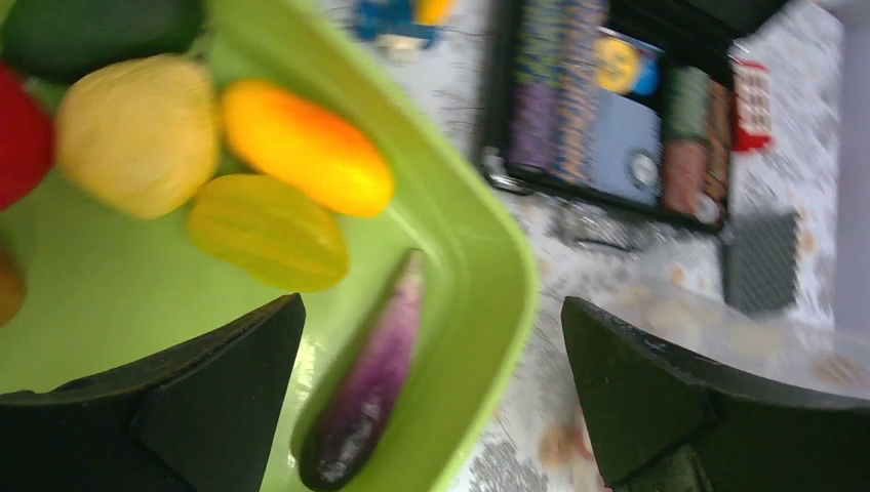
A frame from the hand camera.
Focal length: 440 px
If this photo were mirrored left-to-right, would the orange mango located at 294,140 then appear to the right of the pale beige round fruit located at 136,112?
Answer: no
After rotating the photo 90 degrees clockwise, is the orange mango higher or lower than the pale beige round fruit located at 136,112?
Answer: lower
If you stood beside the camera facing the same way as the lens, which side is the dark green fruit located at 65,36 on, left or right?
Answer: left
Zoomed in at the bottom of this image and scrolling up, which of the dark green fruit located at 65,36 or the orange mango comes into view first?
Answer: the orange mango
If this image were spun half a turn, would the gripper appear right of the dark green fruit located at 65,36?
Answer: no
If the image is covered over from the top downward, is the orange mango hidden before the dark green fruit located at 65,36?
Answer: no
